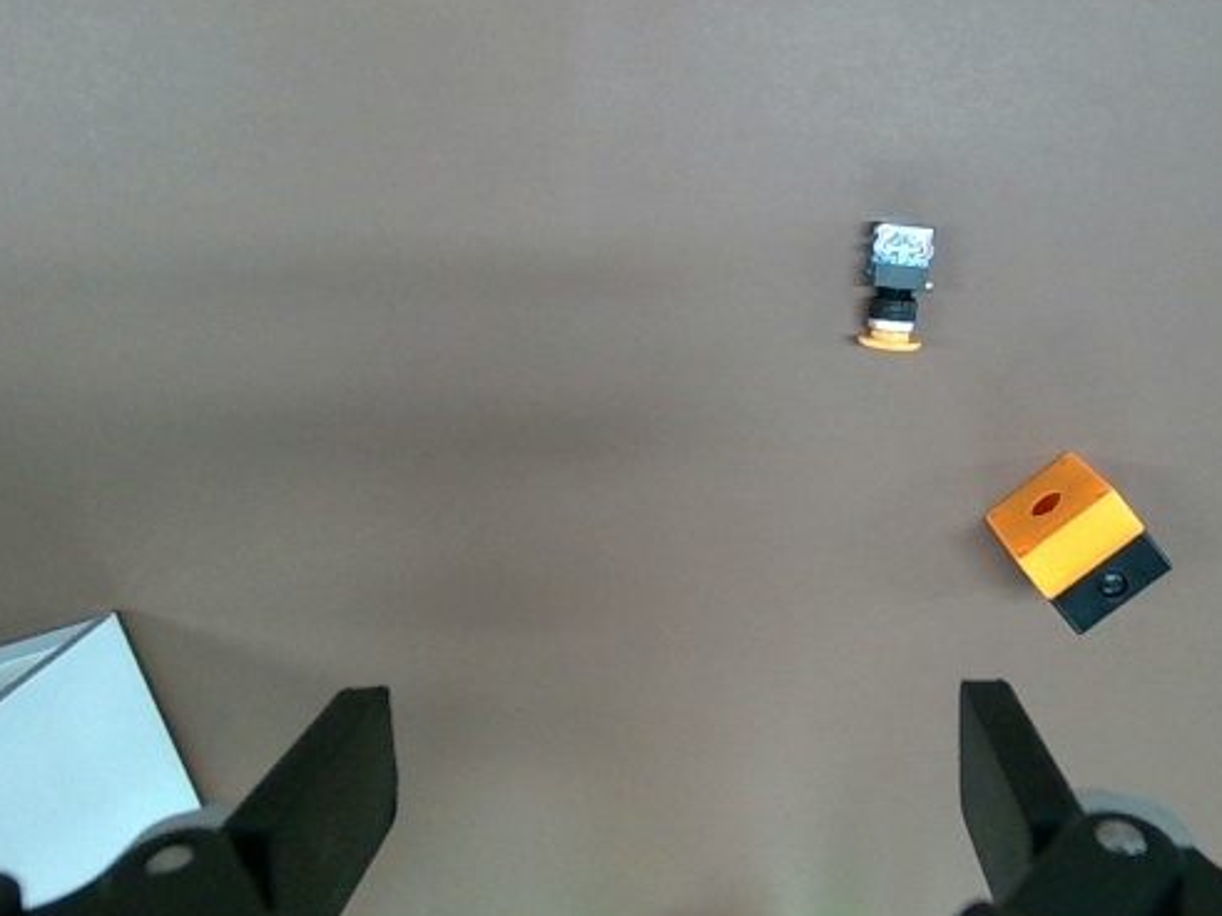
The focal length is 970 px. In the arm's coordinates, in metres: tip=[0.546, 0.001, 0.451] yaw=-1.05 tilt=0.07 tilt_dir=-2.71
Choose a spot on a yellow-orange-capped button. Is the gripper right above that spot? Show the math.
Yellow-orange-capped button: at (894, 287)
Going straight down, the gripper lands at: (720, 308)
Offset right in the image ≈ 0.106 m
Offset up in the image ≈ 0.015 m
Image right, in the arm's axes = (cos(yaw), sin(yaw)) = (cos(-1.05), sin(-1.05)) = (0.498, -0.867)
Image up, in the arm's axes = (-sin(yaw), cos(yaw)) = (0.867, 0.498)
Move = offset right × image right + offset up × image up = 0.106 × (0.498, -0.867) + 0.015 × (0.867, 0.498) = (0.066, -0.084) m
Goal = tip + move = (0.546, 0.001) + (0.066, -0.084) = (0.612, -0.083) m
Length of the move = √(0.066² + (-0.084)²) = 0.107 m
Lined up (within 0.02 m)? 0.107 ≥ 0.02, so no
